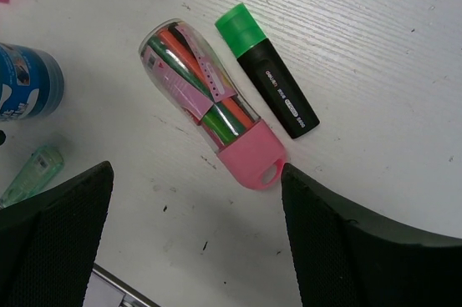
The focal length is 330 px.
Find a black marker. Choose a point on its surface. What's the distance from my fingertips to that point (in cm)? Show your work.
Where the fingertips would meet: at (196, 169), depth ≈ 14.9 cm
Black marker: at (255, 52), depth ≈ 23.4 cm
Ahead = object depth - fingertip depth = 23.4 - 14.9 = 8.5 cm
Right of the fingertips ≈ 3.9 cm
Down from the fingertips ≈ -7.4 cm
Straight-line distance = √(ahead² + right² + down²) = √(8.5² + 3.9² + (-7.4)²) = 11.9 cm
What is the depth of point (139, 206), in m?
0.29
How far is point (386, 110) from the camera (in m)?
0.23
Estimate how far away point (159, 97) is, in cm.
27.4
